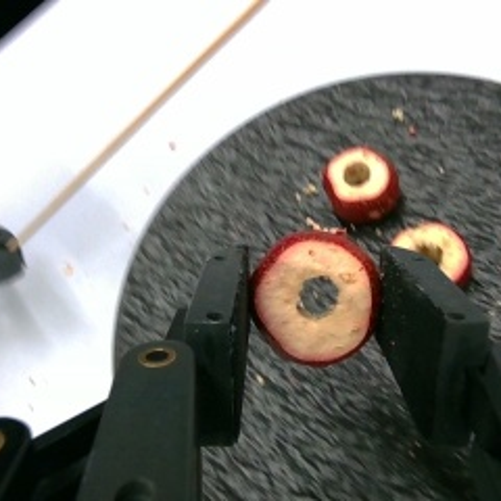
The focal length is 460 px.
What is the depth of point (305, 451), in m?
0.16
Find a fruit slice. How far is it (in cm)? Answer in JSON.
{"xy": [316, 335], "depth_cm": 8.3}
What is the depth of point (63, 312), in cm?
24.1
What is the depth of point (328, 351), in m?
0.08
